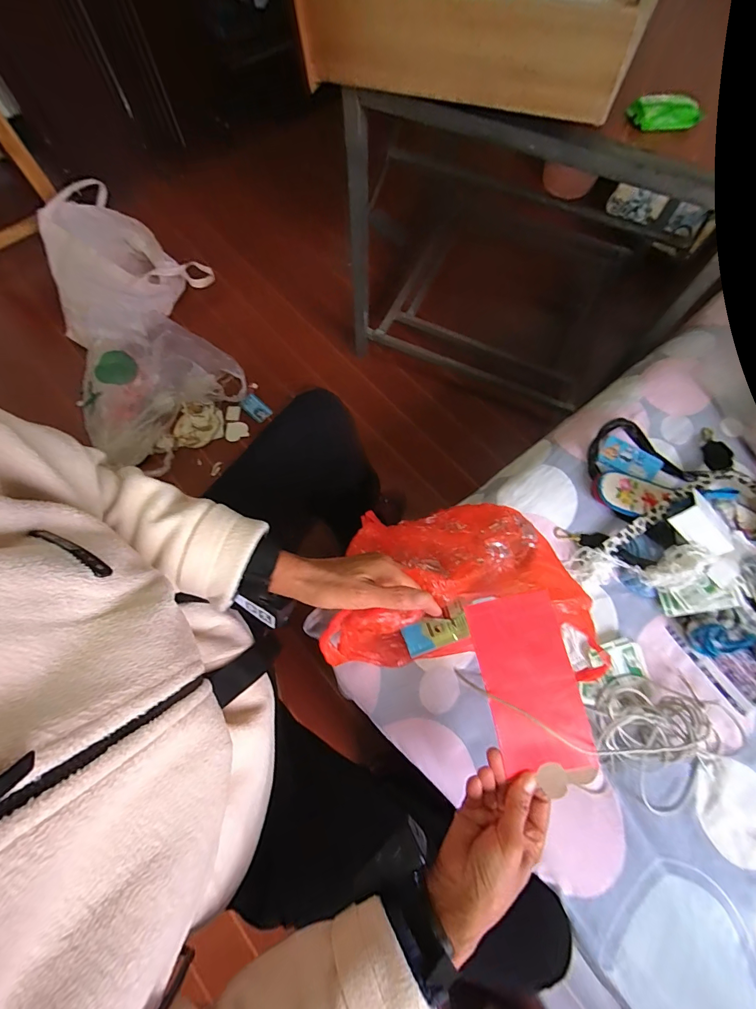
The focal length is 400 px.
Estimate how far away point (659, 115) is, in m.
0.538
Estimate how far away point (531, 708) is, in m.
0.362
